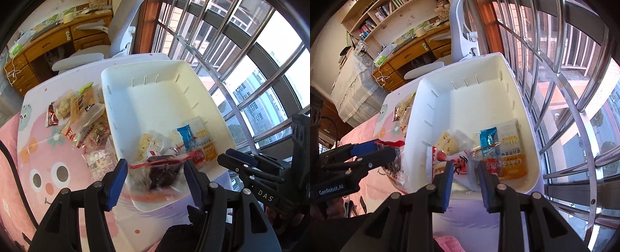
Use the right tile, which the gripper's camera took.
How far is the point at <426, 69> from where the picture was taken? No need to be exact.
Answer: About 20 inches
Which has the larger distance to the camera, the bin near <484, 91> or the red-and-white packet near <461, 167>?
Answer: The bin
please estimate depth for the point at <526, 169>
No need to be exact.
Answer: About 8 inches
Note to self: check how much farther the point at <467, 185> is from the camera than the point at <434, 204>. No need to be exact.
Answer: About 6 inches
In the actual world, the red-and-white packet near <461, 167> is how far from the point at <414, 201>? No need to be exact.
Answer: About 6 inches
